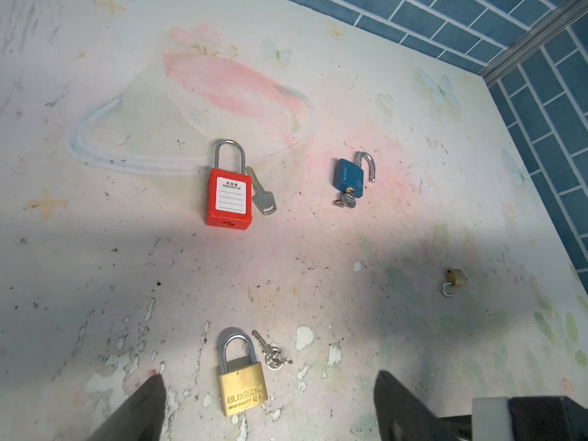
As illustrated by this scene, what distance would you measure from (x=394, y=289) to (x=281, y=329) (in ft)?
0.501

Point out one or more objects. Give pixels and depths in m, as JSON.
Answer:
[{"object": "grey key", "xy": [263, 199], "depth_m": 0.257}, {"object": "blue padlock", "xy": [349, 177], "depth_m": 0.311}, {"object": "small brass padlock", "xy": [455, 278], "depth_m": 0.342}, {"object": "red padlock", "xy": [229, 199], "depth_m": 0.218}]

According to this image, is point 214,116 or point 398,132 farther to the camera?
point 398,132

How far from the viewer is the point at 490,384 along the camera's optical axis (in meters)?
0.318

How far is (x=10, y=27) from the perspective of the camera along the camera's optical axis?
0.669ft

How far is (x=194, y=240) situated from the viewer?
0.210 m

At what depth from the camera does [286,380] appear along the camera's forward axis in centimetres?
20.4

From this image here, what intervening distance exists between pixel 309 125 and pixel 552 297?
0.499m

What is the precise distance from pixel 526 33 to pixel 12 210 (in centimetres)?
94.9

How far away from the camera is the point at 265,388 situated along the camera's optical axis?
7.33 inches

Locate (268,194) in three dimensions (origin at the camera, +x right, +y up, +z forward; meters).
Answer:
(-0.029, 0.023, 0.262)

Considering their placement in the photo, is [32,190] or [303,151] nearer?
[32,190]

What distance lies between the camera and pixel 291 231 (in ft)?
0.855

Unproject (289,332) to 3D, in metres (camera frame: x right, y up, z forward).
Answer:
(-0.005, -0.096, 0.220)

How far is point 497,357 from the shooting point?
34.1 cm

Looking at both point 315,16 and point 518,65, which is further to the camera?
point 518,65

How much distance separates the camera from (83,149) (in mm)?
194

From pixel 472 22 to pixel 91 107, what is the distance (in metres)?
0.720
